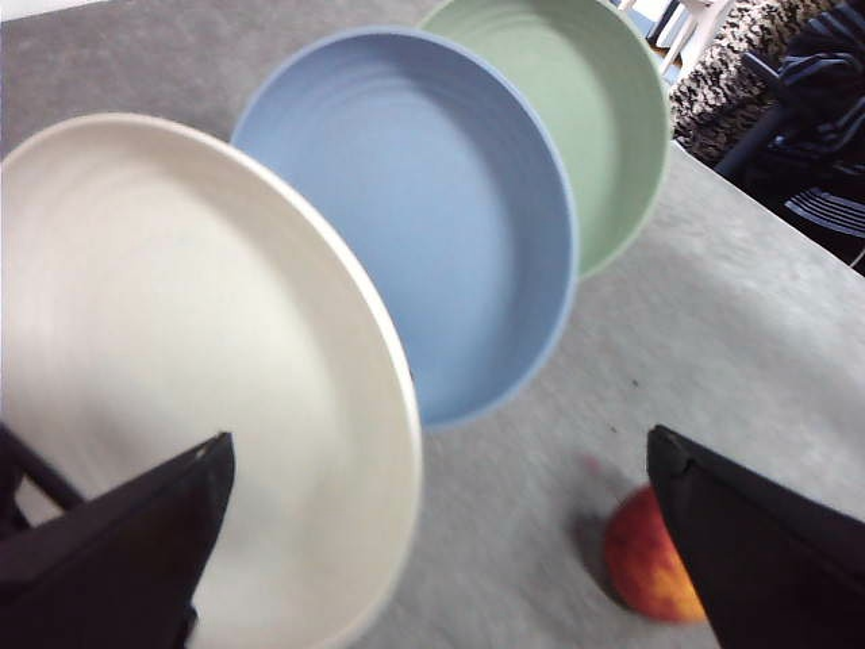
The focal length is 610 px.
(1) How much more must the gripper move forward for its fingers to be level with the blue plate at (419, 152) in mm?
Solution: 215 millimeters
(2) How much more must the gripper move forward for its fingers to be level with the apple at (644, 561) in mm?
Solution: 145 millimeters
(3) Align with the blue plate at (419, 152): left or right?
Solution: left
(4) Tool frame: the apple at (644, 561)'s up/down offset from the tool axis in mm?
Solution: down: 158 millimeters
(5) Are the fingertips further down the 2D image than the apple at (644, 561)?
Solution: no
